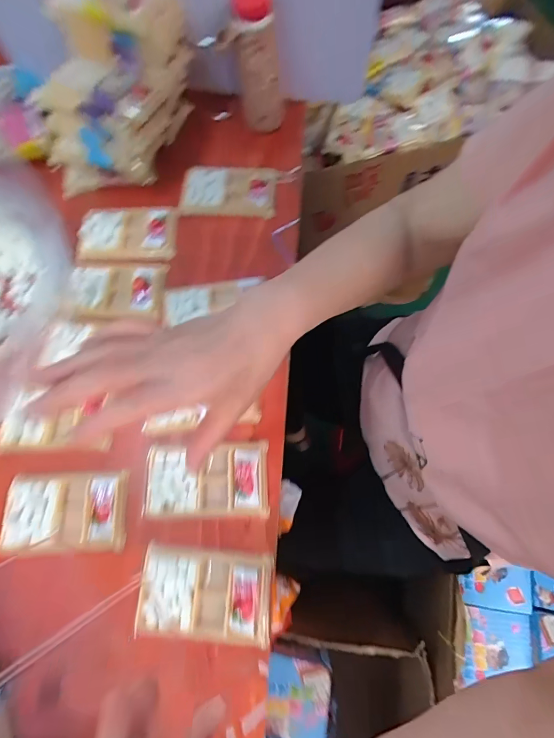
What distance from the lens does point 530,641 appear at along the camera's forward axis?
0.647 meters

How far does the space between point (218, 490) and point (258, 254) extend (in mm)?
326

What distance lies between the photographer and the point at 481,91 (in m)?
0.690

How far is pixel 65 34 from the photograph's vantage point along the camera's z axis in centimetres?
50.1

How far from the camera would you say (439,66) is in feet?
2.235

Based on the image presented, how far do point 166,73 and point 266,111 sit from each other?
0.154 meters

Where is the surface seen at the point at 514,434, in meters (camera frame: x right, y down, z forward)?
(0.167, 0.046, 0.245)

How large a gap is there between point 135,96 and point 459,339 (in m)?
0.492

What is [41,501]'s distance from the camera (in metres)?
0.390

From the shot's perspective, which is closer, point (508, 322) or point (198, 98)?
point (508, 322)

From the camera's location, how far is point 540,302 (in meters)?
0.221

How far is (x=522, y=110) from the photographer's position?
25.4 centimetres

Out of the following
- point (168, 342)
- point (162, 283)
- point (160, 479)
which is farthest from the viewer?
point (162, 283)

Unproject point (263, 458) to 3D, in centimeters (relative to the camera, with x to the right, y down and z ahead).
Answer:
(-1.5, 10.1, 39.6)

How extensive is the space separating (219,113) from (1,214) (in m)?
0.357

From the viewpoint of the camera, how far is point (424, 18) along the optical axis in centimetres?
76.0

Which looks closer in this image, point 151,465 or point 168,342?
point 168,342

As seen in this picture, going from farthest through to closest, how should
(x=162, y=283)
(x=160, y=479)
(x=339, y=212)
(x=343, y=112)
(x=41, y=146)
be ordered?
(x=339, y=212) → (x=343, y=112) → (x=41, y=146) → (x=162, y=283) → (x=160, y=479)

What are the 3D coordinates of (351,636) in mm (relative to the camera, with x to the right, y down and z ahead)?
(141, 504, 656)

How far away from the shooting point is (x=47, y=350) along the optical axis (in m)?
0.443

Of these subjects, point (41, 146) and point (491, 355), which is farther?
point (41, 146)

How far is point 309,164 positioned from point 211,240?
289 mm

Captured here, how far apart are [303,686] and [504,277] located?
64.6 cm
